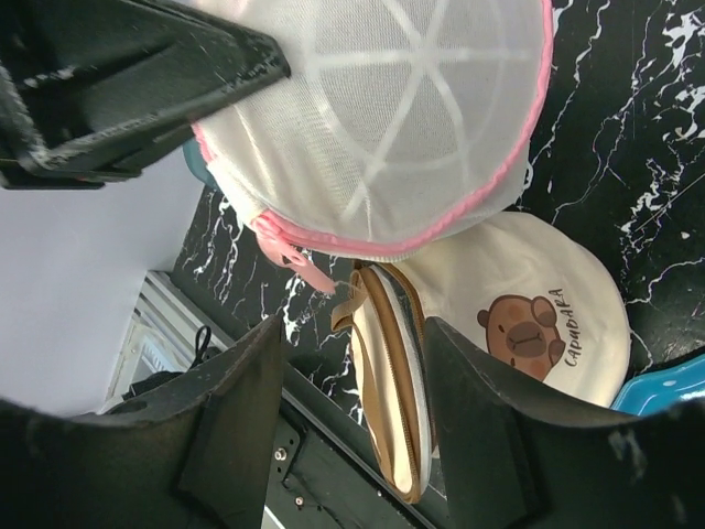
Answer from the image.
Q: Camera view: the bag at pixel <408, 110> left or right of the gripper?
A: Right
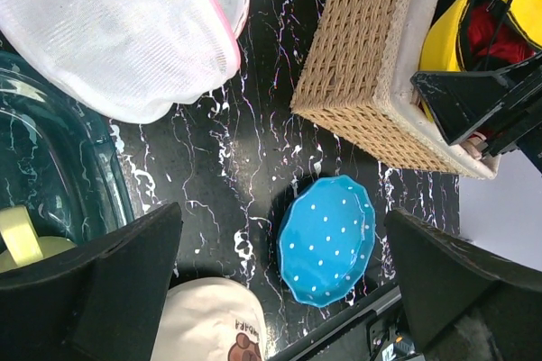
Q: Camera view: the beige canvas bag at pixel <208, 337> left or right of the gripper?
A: Left
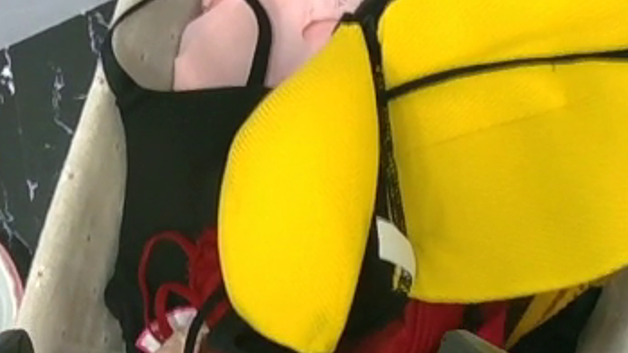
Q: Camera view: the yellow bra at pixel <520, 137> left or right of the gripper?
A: Right
